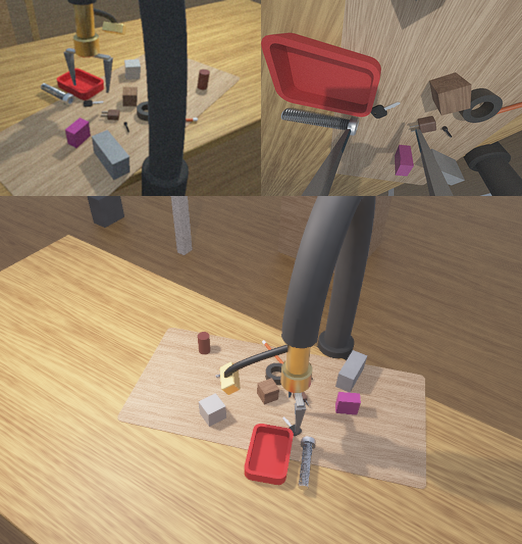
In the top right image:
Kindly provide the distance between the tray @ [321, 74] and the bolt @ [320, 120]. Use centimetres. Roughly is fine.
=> roughly 7 cm
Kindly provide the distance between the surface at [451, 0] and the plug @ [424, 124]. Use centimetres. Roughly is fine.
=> roughly 16 cm
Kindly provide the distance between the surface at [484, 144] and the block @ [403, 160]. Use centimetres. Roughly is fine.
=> roughly 19 cm
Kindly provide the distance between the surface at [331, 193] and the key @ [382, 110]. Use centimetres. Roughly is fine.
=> roughly 48 cm
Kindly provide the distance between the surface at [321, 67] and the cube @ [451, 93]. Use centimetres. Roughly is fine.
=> roughly 17 cm
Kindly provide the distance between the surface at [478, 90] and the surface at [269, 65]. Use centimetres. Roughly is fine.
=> roughly 27 cm
